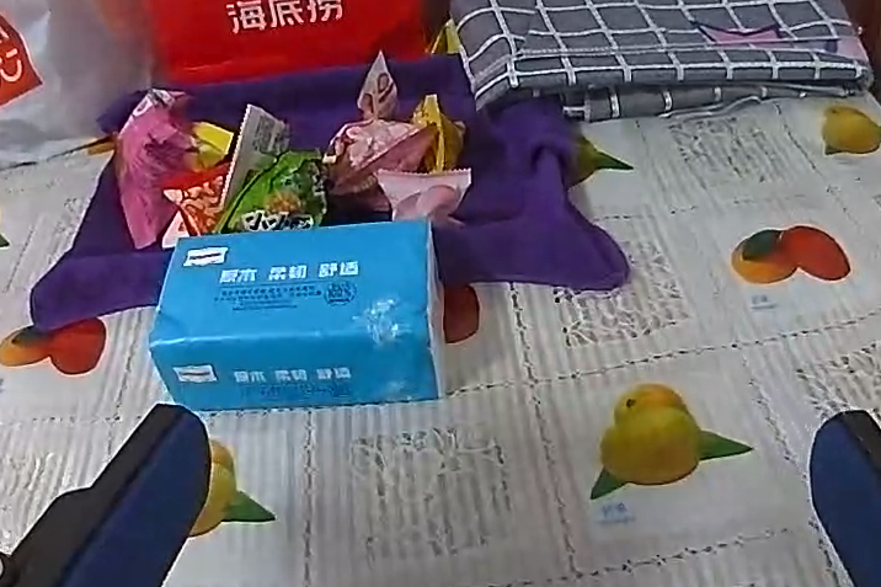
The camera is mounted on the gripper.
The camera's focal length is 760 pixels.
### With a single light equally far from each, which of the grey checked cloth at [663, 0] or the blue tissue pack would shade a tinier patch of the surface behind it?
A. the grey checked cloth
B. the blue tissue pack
B

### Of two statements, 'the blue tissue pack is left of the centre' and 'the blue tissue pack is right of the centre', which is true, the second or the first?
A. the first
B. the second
A

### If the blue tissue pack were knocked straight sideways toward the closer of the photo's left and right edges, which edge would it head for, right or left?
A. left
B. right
A

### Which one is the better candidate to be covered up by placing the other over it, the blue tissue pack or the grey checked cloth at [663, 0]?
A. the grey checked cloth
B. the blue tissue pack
B

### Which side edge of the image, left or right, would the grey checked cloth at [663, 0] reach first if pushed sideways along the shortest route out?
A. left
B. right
B

